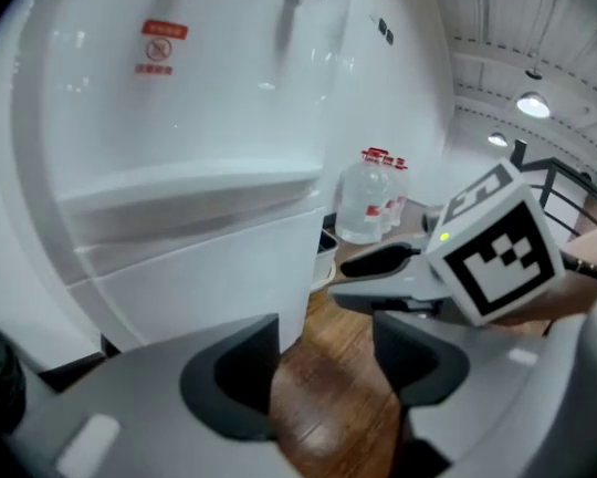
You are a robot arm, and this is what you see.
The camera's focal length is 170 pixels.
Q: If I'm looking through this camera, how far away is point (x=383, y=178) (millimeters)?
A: The camera is 741 millimeters from point (x=383, y=178).
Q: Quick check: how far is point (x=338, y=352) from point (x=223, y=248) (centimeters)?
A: Just about 42.3 centimeters.
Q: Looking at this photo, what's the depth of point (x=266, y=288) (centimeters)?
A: Depth: 22.0 centimeters.
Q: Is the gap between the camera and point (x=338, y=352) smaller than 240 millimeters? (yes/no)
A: No.
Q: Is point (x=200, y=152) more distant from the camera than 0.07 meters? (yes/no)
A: Yes.
